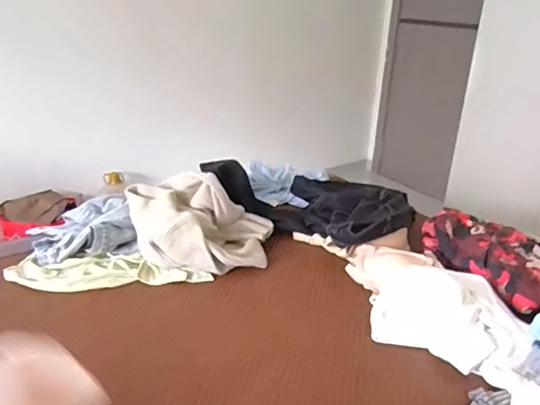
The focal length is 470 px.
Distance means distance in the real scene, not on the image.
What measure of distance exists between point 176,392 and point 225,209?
1.641 ft

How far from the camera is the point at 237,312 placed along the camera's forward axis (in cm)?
97.1

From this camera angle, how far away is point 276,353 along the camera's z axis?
86.4 cm

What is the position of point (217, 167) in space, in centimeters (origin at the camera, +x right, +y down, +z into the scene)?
(-15.2, -10.0, 134.4)

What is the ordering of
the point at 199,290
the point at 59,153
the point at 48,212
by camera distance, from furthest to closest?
the point at 48,212
the point at 59,153
the point at 199,290

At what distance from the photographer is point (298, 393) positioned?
77.5 cm

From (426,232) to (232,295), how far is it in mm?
523

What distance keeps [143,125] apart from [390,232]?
1315mm

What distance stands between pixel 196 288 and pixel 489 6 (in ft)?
5.147

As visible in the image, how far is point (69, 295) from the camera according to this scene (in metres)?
1.030

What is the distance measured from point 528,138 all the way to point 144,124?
159.0 centimetres

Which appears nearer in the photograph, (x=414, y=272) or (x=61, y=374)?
(x=61, y=374)

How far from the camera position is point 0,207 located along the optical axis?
1946 millimetres

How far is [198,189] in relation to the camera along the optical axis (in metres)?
1.157

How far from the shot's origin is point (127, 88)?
1812 millimetres

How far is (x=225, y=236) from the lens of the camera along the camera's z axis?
3.933ft

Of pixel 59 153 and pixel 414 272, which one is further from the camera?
pixel 59 153

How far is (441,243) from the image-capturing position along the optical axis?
1.133m

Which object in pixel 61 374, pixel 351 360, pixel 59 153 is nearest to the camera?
pixel 61 374

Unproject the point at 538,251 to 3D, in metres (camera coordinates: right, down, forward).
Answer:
(0.662, 0.121, 1.160)

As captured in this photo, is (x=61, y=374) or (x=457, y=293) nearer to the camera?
(x=61, y=374)

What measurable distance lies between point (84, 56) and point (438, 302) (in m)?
1.260

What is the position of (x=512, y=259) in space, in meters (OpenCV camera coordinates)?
(0.568, 0.132, 1.103)
